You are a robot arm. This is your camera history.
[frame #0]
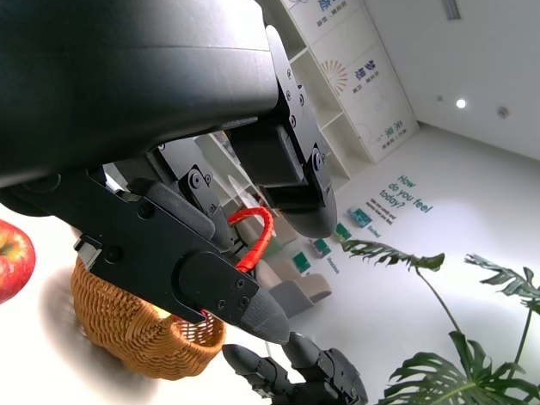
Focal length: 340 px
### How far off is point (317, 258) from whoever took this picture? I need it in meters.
about 3.38m

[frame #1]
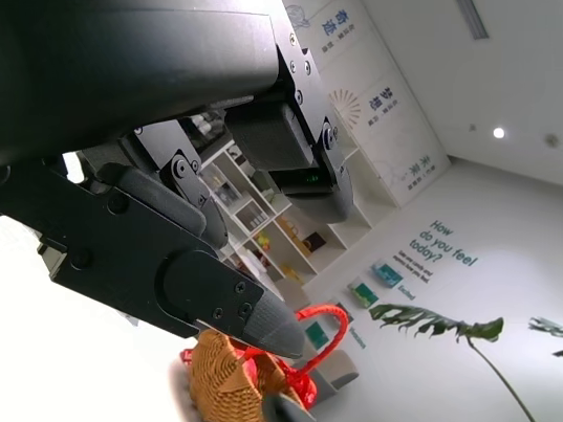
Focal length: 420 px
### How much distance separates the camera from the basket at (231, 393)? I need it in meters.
about 0.51m

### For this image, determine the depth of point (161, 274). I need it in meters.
about 0.10m

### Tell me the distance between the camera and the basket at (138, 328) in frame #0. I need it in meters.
about 0.31m

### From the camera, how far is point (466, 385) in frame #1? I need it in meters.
about 2.45m

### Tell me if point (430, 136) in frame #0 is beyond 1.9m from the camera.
yes

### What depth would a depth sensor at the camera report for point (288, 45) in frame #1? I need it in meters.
about 0.11m

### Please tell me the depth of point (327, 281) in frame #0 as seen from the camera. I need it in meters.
about 2.93m

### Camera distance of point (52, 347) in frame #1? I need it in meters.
about 0.39m

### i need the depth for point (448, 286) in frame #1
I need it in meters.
about 2.99m

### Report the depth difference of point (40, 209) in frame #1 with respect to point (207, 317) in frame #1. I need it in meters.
about -0.03m

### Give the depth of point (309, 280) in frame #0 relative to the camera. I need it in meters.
about 2.94m

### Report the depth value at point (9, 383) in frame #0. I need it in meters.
about 0.26m

